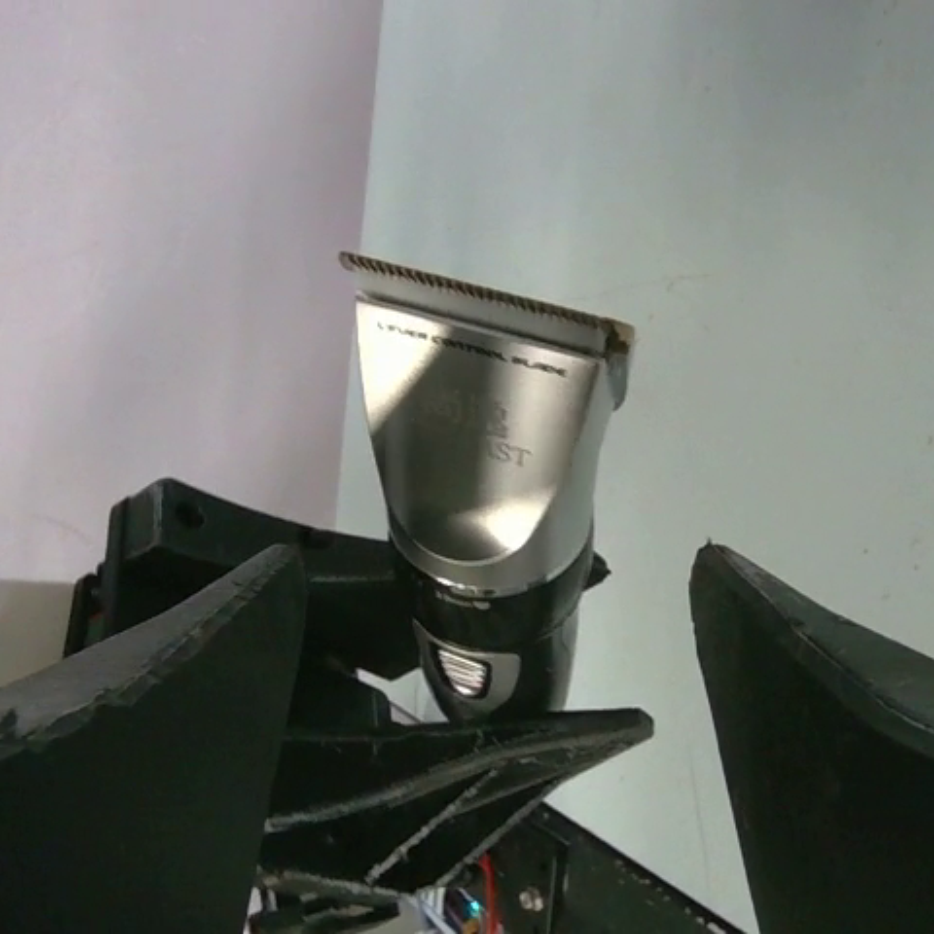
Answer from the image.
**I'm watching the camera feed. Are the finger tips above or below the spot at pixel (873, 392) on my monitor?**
below

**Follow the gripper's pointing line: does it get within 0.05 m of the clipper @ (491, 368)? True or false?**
true

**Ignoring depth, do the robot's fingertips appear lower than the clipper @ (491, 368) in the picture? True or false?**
true

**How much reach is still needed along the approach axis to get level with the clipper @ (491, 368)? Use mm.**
13

